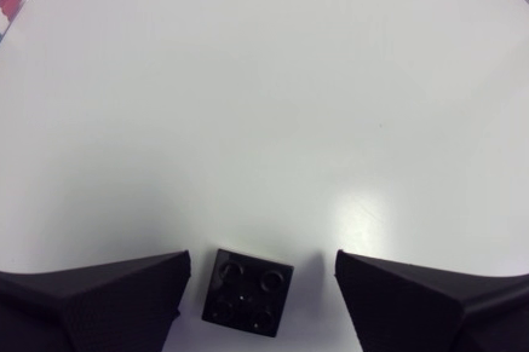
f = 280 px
the black brick located at (247, 295) aperture needed:
0.032 m
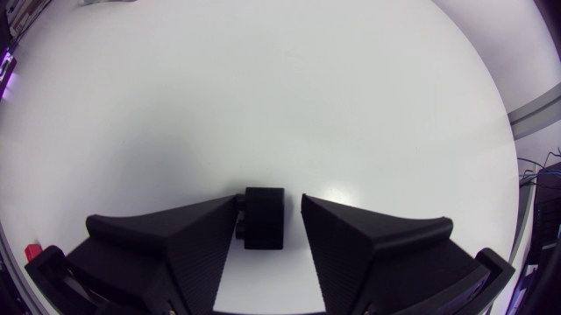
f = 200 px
the dark block located at (263, 220) aperture needed:
0.022 m
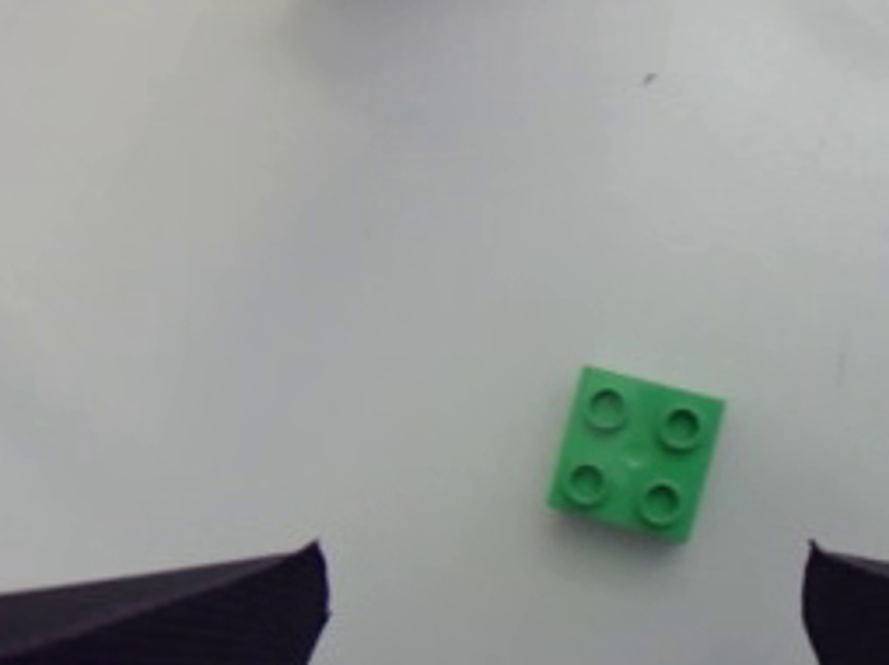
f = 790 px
the green brick located at (642, 453) aperture needed:
0.030 m
